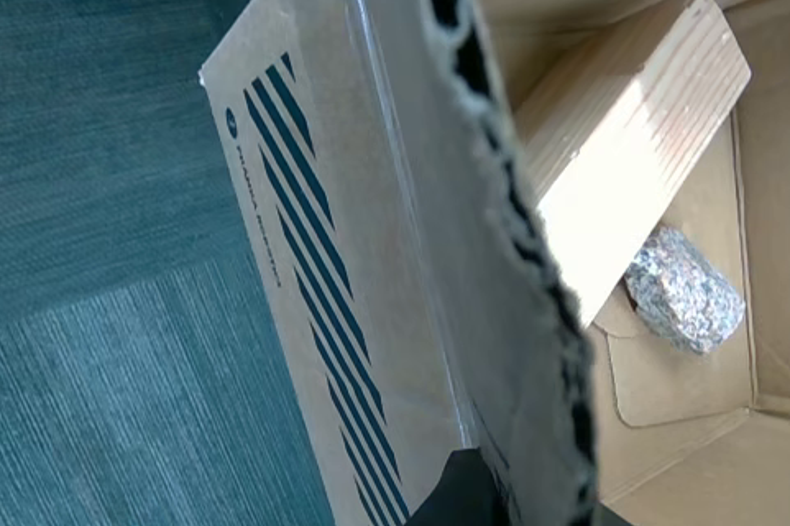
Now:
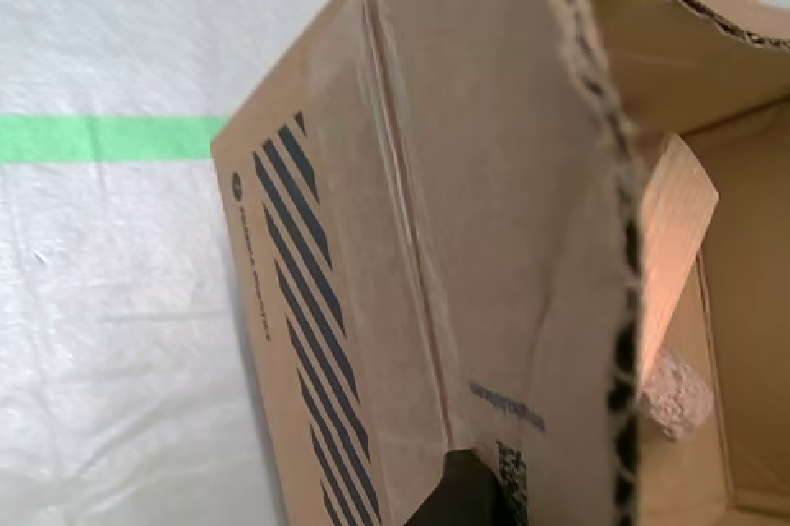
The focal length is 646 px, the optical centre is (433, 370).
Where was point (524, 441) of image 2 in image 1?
moved
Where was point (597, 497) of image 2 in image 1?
on the gripper
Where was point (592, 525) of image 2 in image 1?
on the gripper
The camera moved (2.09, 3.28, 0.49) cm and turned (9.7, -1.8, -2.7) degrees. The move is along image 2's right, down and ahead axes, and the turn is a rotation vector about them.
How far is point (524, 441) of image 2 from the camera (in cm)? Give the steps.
In image 1: it moved, so can't triangulate
Depth ≈ 8.0 cm
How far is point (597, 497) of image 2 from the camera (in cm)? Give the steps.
In image 1: it moves with the camera, so can't triangulate
Depth ≈ 6.2 cm
